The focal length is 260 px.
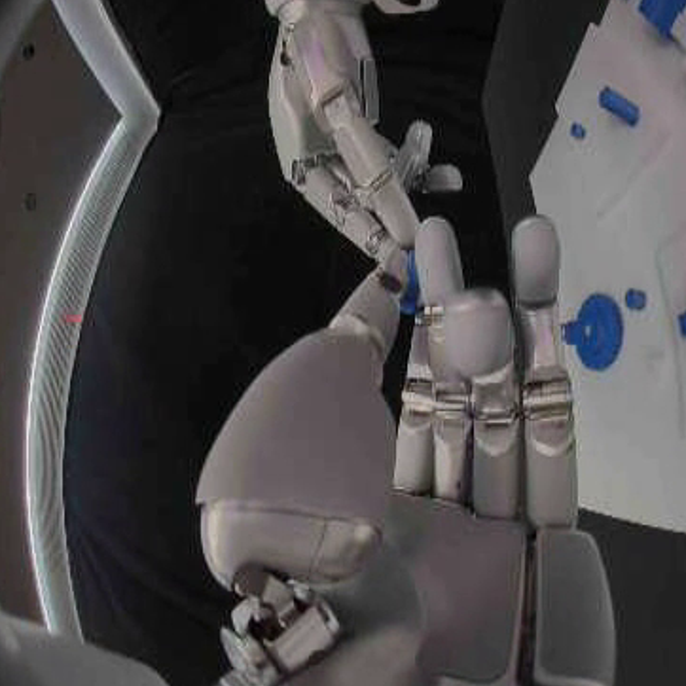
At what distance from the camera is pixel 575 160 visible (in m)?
0.17

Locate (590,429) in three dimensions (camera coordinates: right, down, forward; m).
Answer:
(0.235, 0.069, 0.165)

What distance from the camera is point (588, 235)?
0.17 m

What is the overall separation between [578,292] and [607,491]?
16.7 cm

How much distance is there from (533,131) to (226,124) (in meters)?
1.02

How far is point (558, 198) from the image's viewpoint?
0.22m

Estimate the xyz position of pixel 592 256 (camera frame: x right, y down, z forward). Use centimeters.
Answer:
(24.3, -7.2, 16.8)

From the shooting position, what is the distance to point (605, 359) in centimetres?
14.1

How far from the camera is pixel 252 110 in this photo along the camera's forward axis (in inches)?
31.43

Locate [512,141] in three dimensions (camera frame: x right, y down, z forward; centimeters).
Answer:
(30.9, -31.6, 35.7)

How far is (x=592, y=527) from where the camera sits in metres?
0.14

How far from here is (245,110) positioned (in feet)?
2.65

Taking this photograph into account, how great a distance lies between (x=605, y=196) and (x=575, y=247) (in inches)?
2.57

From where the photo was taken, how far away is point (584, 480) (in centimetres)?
16.2

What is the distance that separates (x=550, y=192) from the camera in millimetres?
237
